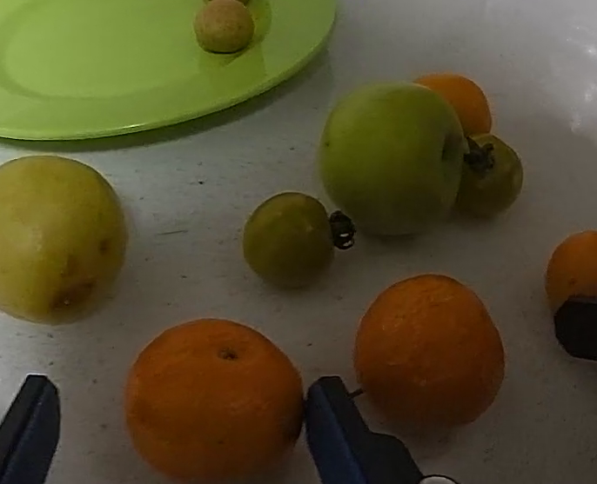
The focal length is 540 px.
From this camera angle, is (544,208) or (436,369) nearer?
(436,369)

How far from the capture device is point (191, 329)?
120 millimetres

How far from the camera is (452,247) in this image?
182 millimetres

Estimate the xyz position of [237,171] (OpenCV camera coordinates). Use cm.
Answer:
(-2.3, -2.6, 19.8)

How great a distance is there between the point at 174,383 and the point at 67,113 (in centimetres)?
13.6

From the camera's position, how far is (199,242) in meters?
0.176

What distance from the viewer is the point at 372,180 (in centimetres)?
15.4

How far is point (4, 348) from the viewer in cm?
14.4

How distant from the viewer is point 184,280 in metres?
0.166

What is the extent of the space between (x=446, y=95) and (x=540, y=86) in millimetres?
101

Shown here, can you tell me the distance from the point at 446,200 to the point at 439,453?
0.075 metres

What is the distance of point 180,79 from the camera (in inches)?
8.84

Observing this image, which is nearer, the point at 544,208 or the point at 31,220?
the point at 31,220

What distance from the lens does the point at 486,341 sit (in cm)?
12.4

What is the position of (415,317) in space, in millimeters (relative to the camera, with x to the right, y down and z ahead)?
(28, 17, 122)

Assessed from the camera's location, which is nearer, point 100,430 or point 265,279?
point 100,430

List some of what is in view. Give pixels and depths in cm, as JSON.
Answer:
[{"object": "yellow-green fruit", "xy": [43, 237], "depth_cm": 12.3}, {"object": "green plate", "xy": [100, 94], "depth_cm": 21.8}, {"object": "green apple", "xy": [388, 160], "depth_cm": 15.2}, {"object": "orange", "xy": [213, 400], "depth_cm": 10.7}]

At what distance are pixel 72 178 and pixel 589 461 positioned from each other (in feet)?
0.562
